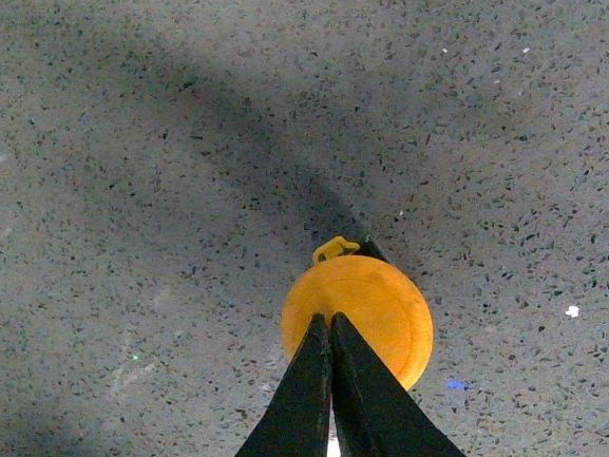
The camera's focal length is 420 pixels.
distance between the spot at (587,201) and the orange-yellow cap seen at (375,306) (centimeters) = 10.7
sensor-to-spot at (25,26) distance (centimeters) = 19.4
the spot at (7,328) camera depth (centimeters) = 20.1
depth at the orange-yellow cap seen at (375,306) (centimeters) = 9.7
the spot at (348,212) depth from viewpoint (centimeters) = 16.9
